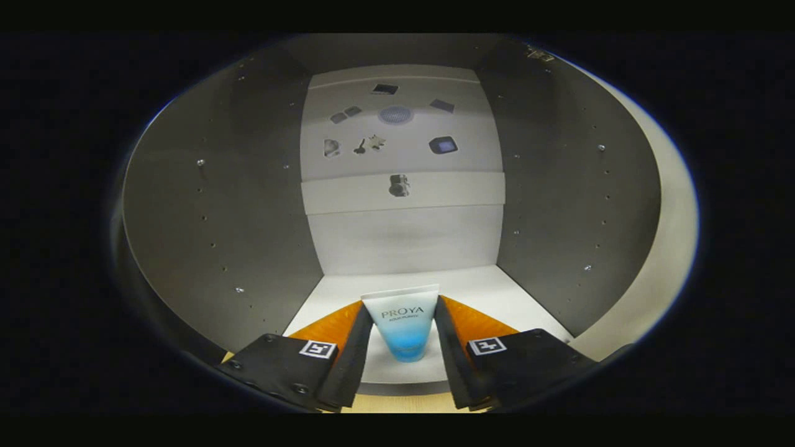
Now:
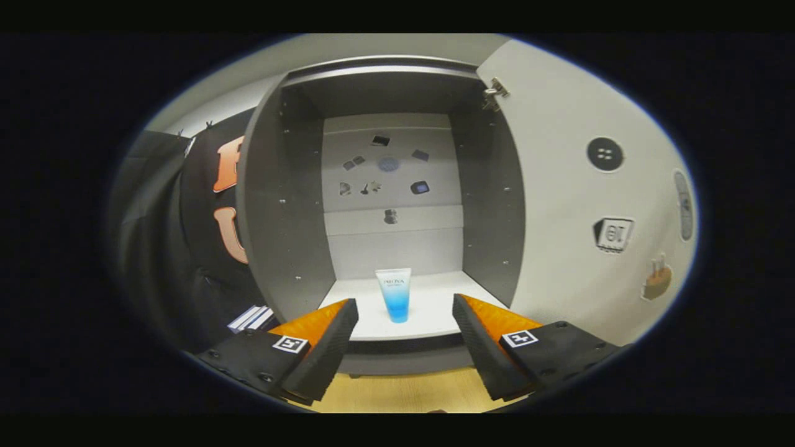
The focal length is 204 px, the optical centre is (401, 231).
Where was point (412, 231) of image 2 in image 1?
[430, 208]
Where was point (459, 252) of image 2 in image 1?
[497, 239]
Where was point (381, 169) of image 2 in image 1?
[384, 120]
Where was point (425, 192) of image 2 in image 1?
[450, 151]
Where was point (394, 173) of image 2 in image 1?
[404, 126]
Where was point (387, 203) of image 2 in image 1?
[394, 166]
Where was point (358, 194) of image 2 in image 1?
[351, 153]
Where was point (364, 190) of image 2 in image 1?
[359, 148]
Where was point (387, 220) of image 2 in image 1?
[394, 190]
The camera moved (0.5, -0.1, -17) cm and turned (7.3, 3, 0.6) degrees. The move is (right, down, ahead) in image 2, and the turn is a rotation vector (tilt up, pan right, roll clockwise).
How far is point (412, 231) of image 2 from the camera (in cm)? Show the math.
Match in image 1: (430, 208)
Lens distortion: small
With the camera's turn undone = (430, 208) rotated by (-7.3, -3, -0.6) degrees = (419, 234)
Disparity in x = 419 - 412 = 7 px, too small to triangulate
Depth: about 52.8 cm
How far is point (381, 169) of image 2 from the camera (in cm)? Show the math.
Match in image 1: (384, 120)
Lens distortion: too large to triangulate
Depth: about 50.4 cm
